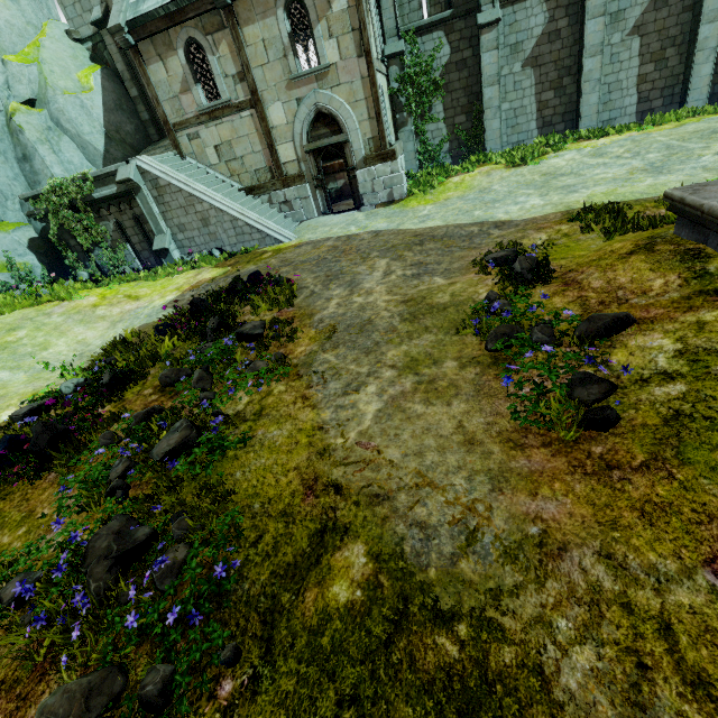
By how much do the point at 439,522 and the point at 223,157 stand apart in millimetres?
16164

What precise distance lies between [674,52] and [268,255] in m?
17.3

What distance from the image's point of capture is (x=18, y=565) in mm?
3535

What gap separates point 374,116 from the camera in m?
12.9

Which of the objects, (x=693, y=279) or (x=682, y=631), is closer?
(x=682, y=631)

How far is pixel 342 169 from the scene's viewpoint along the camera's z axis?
51.7ft

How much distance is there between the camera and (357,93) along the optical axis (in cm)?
1257

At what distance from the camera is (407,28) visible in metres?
14.8

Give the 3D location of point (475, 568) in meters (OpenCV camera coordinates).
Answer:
(0.86, 1.55, 2.66)

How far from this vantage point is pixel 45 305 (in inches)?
428

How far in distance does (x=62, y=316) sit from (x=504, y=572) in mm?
12602

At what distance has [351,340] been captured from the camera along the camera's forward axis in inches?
235

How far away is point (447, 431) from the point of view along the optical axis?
3834mm

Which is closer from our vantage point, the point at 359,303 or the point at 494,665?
the point at 494,665

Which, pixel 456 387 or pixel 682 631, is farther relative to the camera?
pixel 456 387

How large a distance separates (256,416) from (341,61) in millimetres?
13099

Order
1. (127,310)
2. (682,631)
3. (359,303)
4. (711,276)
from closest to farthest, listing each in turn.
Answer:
(682,631), (711,276), (359,303), (127,310)

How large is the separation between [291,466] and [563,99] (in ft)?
61.7

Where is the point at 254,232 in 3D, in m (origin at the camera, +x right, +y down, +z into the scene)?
(-3.89, -4.68, 13.32)

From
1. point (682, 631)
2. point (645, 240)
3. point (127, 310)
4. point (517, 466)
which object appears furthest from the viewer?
point (127, 310)

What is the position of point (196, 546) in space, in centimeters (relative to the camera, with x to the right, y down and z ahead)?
(-146, 169, 323)

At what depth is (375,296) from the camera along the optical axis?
7.25 metres

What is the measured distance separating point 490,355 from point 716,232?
2981mm
